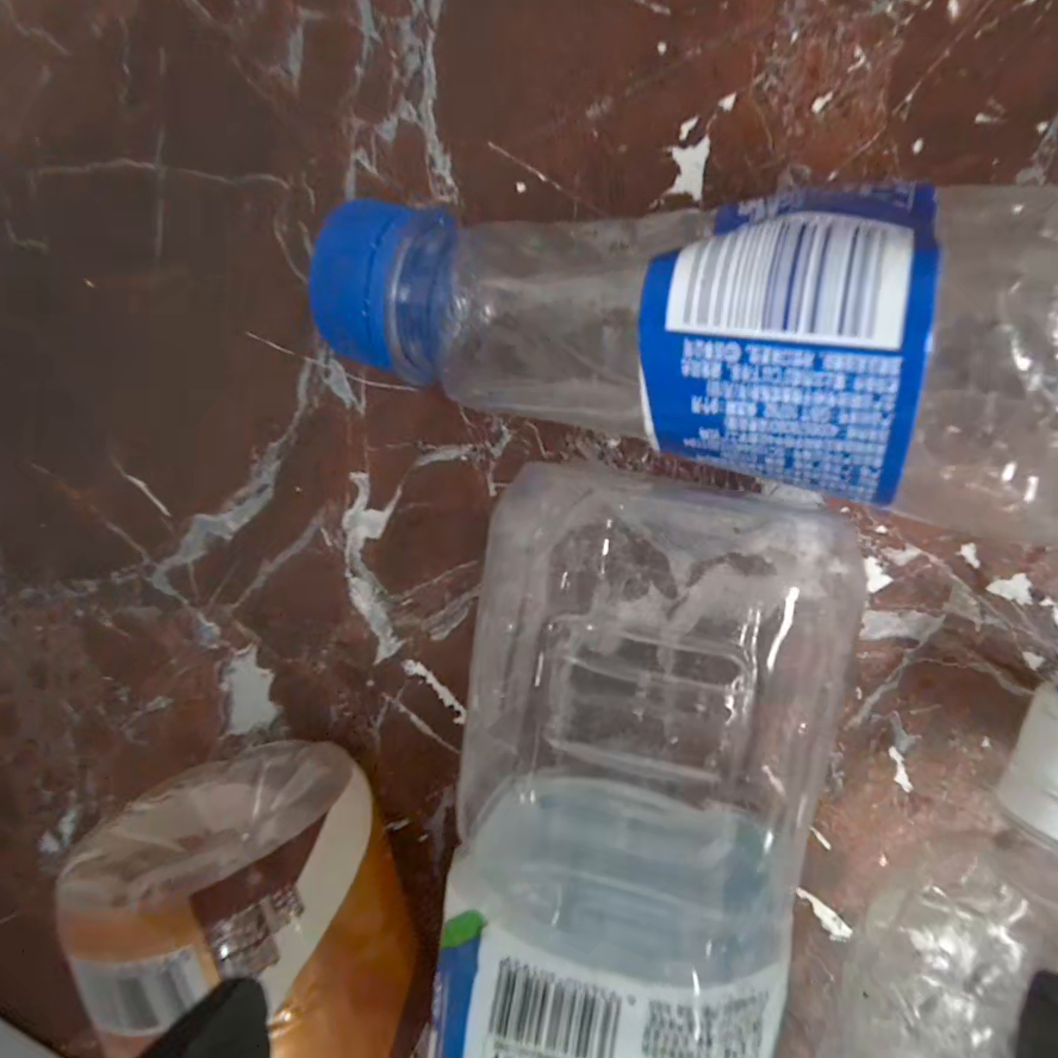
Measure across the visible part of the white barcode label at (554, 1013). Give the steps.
Physical span: about 2.0 cm
Opposite edges: (495, 996), (618, 1031)
Span in the image = sqrt((618 - 495)^2 + (1031 - 996)^2) = 128 px
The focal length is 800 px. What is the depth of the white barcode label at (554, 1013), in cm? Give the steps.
Depth = focal length * physical span / span in the image = 800 * 2.0 / 128 = 12.5 cm
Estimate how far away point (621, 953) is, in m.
0.126
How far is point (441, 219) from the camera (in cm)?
15.3
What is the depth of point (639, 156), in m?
0.174
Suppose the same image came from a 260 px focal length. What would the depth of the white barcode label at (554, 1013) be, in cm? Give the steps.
Depth = focal length * physical span / span in the image = 260 * 2.0 / 128 = 4.1 cm
